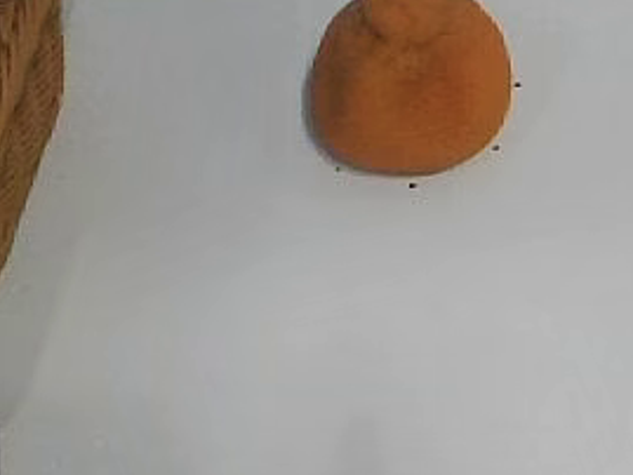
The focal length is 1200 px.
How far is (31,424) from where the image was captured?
43.5cm

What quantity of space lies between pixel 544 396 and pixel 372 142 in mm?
122

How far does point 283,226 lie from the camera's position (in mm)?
470

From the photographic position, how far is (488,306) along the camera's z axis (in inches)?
16.93

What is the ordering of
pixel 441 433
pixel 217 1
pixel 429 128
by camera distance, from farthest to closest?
pixel 217 1, pixel 429 128, pixel 441 433

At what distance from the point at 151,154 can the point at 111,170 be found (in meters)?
0.017

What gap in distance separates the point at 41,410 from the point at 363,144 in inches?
5.93

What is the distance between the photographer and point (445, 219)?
18.04 inches

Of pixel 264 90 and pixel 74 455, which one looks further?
pixel 264 90

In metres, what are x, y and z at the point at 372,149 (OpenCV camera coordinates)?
(0.022, -0.034, 0.468)

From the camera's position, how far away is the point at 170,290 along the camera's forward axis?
0.461 m

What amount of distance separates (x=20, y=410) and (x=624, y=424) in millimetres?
207

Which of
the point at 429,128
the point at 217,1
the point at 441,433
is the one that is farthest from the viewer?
the point at 217,1

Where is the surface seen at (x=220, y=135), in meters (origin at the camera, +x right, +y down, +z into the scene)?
(-0.040, -0.043, 0.509)

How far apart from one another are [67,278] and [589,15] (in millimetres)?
245

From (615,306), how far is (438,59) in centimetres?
11.6

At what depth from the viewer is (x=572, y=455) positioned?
0.389 metres

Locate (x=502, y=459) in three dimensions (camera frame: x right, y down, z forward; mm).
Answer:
(60, 71, 392)

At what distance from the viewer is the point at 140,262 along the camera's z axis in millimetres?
472

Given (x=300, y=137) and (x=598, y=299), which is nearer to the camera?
(x=598, y=299)

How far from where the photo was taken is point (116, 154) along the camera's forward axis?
0.513 metres

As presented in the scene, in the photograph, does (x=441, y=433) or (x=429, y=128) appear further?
(x=429, y=128)

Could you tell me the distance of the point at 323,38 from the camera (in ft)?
1.632
